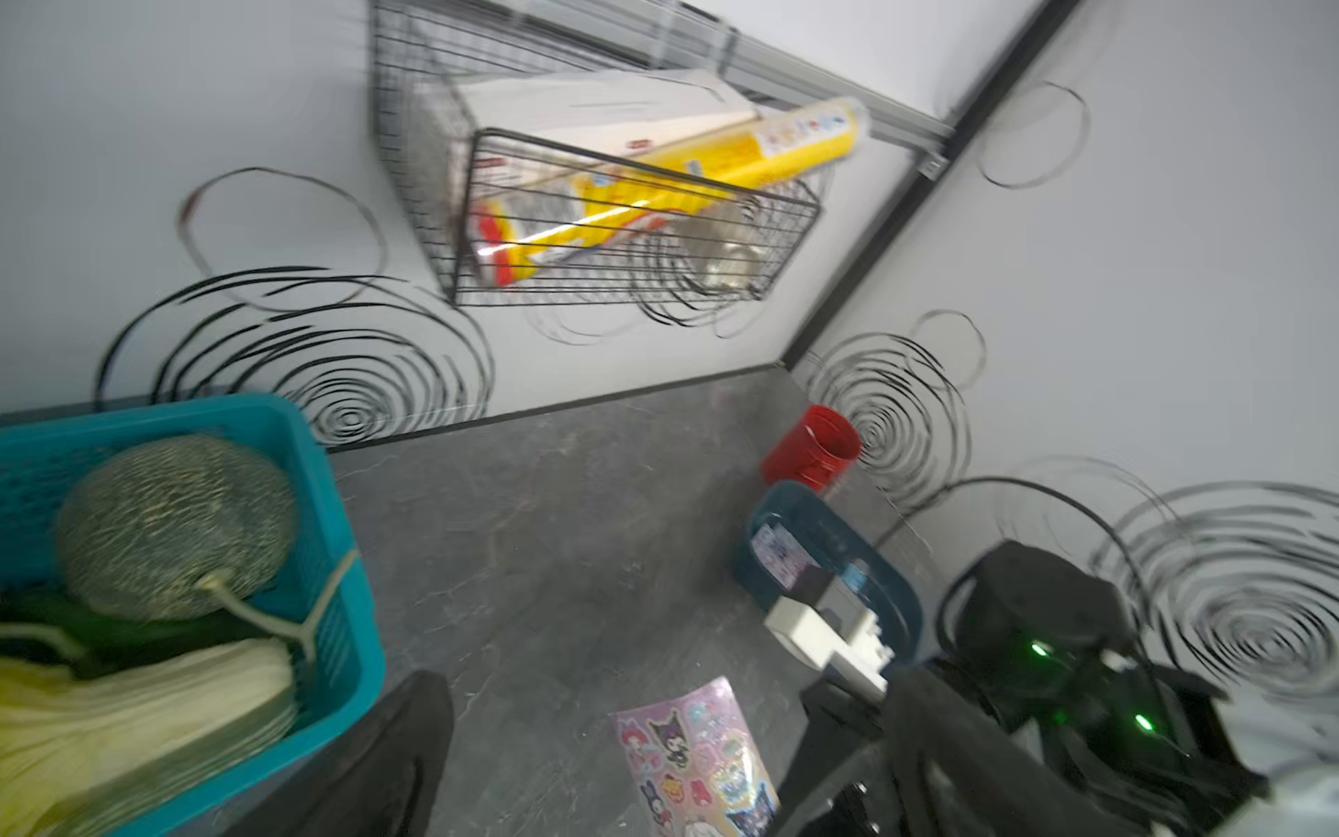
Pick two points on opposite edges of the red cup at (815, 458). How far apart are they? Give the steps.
True span ≈ 8.4 cm
Opposite edges: (787, 434), (835, 476)
Apparent span = √((835 - 787)² + (476 - 434)²) = 64 px
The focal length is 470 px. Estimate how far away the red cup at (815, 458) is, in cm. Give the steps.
Distance = focal length × true span / apparent span = 470 × 8.4 / 64 = 61.7 cm
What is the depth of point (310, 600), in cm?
37.1
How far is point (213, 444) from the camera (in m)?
0.335
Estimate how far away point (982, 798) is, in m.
0.069
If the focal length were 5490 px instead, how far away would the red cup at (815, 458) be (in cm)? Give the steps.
Distance = focal length × true span / apparent span = 5490 × 8.4 / 64 = 720.6 cm
